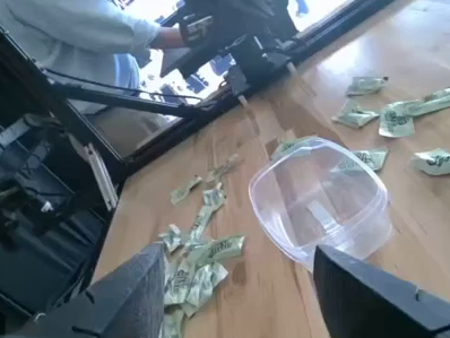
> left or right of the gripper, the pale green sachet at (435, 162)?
right
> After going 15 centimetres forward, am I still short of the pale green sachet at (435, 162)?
yes
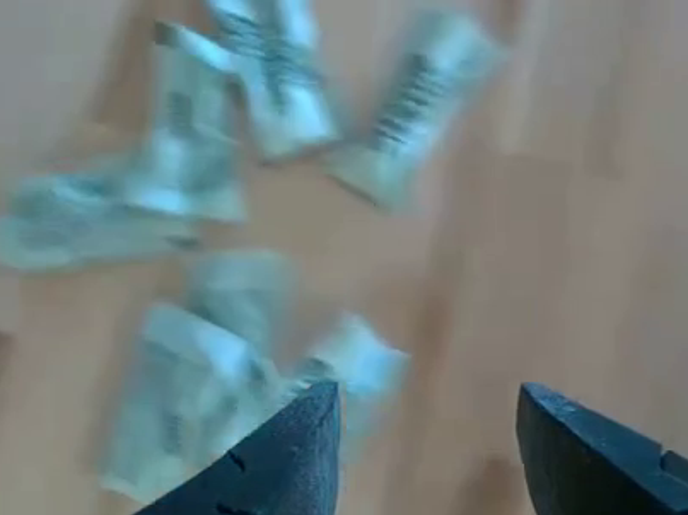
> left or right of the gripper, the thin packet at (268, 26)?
left
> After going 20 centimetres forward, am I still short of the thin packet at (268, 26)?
no
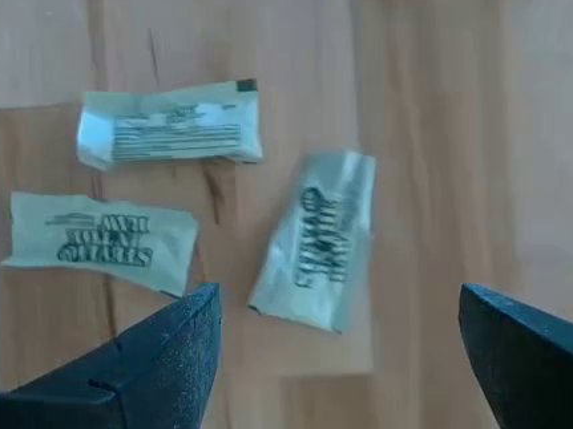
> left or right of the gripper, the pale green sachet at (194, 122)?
left
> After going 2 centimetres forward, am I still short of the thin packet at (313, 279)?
yes
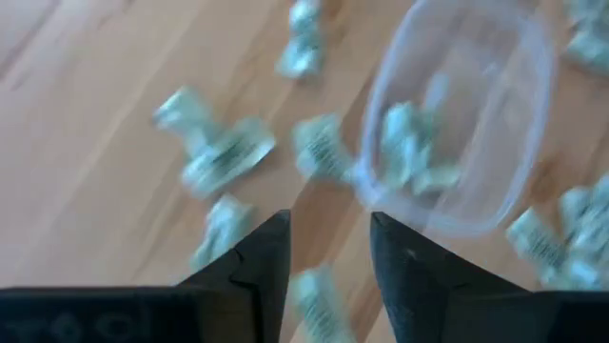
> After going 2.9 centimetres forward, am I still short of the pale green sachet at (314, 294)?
yes
